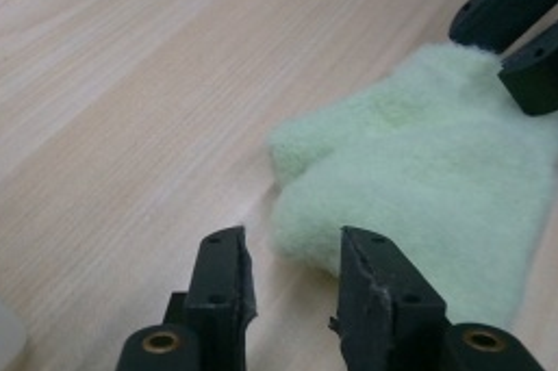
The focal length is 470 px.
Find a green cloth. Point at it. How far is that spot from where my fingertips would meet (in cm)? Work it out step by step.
Where the fingertips would meet: pixel (299, 259), depth ≈ 11.2 cm
Green cloth: pixel (420, 161), depth ≈ 13.1 cm
Forward = object depth − fingertip depth = 13.1 − 11.2 = 1.9 cm
Right of the fingertips ≈ 3.6 cm
Down from the fingertips ≈ -2.6 cm
Straight-line distance = √(forward² + right² + down²) = √(1.9² + 3.6² + (-2.6)²) = 4.8 cm
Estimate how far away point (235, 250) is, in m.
0.083
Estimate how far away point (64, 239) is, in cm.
14.6
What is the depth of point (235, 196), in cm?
15.5
